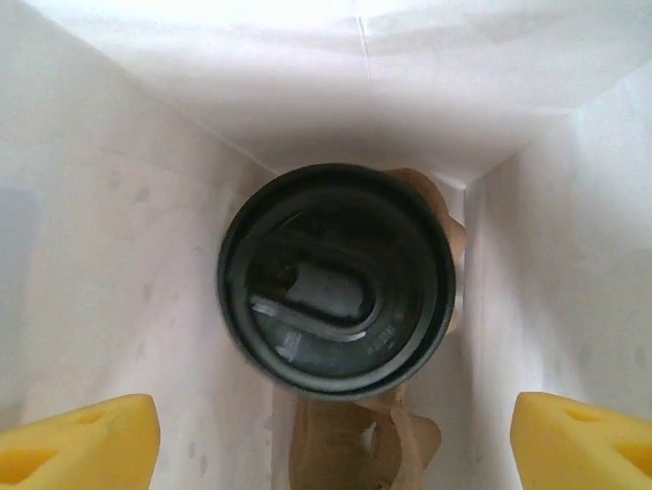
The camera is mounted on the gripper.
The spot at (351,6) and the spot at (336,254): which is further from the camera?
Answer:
The spot at (336,254) is more distant.
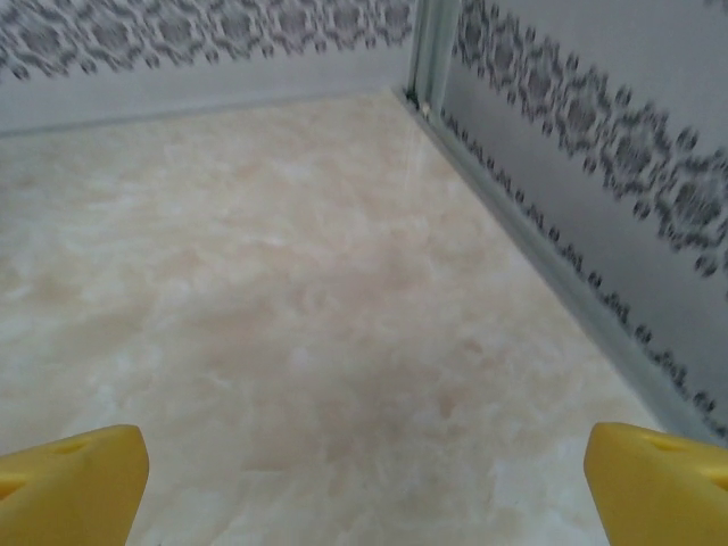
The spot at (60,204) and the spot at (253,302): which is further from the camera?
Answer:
The spot at (60,204) is more distant.
